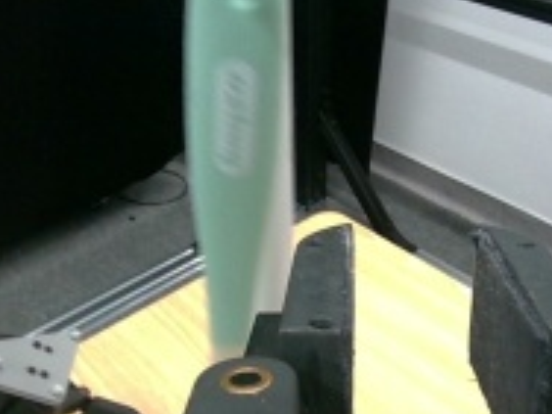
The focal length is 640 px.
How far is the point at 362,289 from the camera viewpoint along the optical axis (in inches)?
25.67

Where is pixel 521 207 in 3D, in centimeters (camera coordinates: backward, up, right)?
(-164.4, 0.1, 65.7)

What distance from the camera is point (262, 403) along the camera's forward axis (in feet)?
0.21

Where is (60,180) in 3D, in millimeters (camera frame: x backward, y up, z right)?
(-1526, 58, -481)

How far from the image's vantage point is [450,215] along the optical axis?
1.79m

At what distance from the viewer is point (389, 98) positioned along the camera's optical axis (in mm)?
1841

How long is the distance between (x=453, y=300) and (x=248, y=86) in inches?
21.10

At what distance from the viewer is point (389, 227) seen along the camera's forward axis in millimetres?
1558

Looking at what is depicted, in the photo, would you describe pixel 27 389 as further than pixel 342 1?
No

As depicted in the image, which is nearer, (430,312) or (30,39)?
(430,312)

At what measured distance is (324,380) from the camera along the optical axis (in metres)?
0.08

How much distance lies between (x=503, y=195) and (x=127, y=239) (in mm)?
1004

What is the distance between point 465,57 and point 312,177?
19.89 inches

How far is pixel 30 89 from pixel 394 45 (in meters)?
0.92

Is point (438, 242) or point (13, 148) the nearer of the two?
point (13, 148)

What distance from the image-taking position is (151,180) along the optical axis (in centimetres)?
194.8

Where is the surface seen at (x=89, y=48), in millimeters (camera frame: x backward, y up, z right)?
(-1426, 333, -386)

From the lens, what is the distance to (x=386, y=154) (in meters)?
1.93

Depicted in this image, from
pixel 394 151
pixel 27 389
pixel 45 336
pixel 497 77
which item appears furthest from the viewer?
pixel 394 151

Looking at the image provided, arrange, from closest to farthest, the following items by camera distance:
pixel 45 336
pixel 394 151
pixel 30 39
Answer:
pixel 45 336
pixel 30 39
pixel 394 151

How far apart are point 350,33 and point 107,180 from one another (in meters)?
0.70

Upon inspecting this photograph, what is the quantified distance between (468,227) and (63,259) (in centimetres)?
106.4

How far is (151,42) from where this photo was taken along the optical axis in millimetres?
1529
